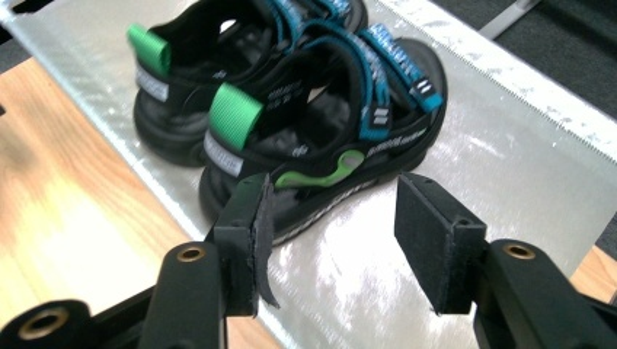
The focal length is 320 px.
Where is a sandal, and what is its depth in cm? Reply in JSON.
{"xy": [332, 143], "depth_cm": 16.8}
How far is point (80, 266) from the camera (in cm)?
36.8
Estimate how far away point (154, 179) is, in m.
0.209
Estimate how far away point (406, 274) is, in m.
0.192
